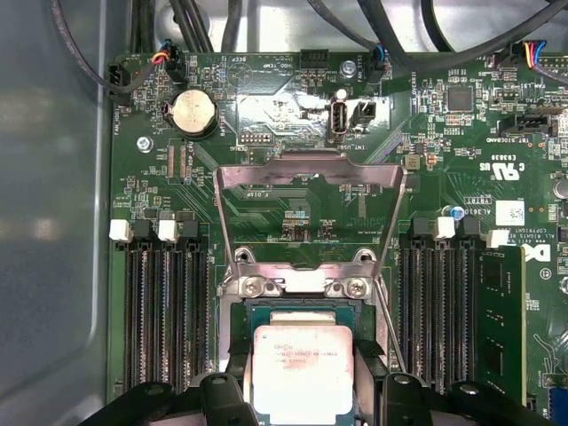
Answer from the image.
What's the distance to the cpu at (x=302, y=367) from the camera position? Round it.
Answer: approximately 0.15m
Tell me the distance from the camera to the dark motherboard socket at (x=297, y=306). Round it.
Answer: approximately 0.16m
From where this photo was taken, how far away is pixel (x=430, y=324)? Round it.
Answer: approximately 0.16m
What's the depth to pixel (x=98, y=52)? Round it.
Answer: approximately 0.16m
